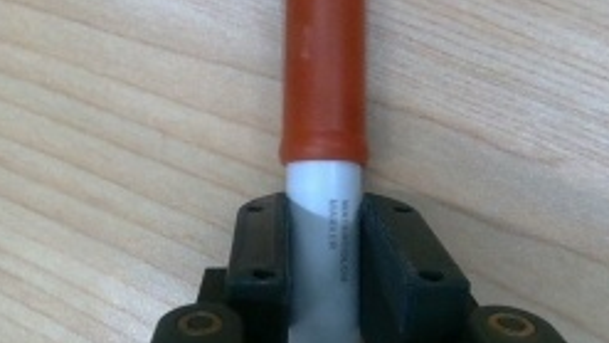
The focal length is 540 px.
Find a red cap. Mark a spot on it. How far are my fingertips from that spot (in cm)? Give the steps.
Where the fingertips would meet: pixel (312, 248), depth ~ 11.2 cm
Red cap: pixel (324, 70), depth ~ 8.8 cm
Ahead = object depth - fingertip depth = 8.8 - 11.2 = -2.4 cm
Right of the fingertips ~ 0.0 cm
Down from the fingertips ~ -3.1 cm
Distance = sqrt(ahead**2 + right**2 + down**2) = sqrt((-2.4)**2 + 0.0**2 + (-3.1)**2) = 3.9 cm
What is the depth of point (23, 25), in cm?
12.3
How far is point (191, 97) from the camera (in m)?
0.12
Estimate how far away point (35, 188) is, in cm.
12.0
